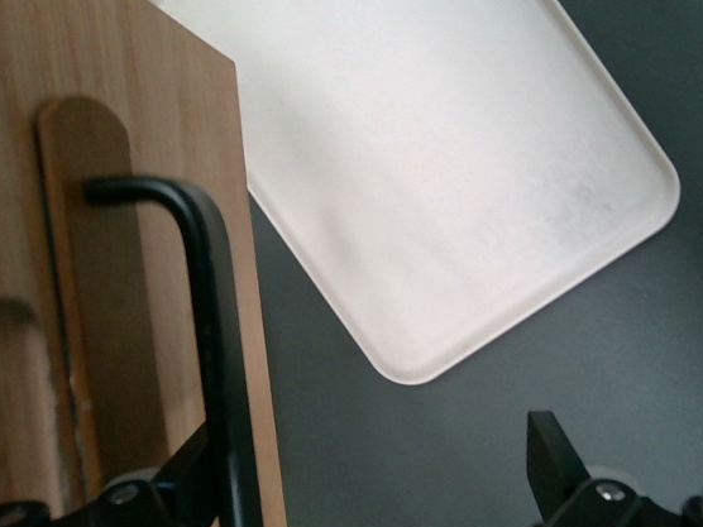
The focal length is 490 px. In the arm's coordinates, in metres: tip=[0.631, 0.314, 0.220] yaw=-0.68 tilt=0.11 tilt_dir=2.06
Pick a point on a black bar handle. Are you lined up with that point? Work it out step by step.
Black bar handle: pixel (216, 329)
Where the gripper would land: (428, 293)
Gap right in the image ≈ -0.035 m
Gap up in the image ≈ 0.037 m, after correcting for the viewing angle (in raw pixels, the point is below the landing spot)
Image right, in the arm's axes = (cos(yaw), sin(yaw)) = (cos(-0.68), sin(-0.68)) = (0.778, -0.629)
Image up, in the arm's axes = (-sin(yaw), cos(yaw)) = (0.629, 0.778)
Move = gap right × image right + gap up × image up = -0.035 × (0.778, -0.629) + 0.037 × (0.629, 0.778) = (-0.004, 0.051) m
New position = tip + move = (0.631, 0.314) + (-0.004, 0.051) = (0.627, 0.365) m
Length of the move = √((-0.004)² + 0.051²) = 0.051 m
Lined up (within 0.02 m)? 0.051 ≥ 0.02, so no
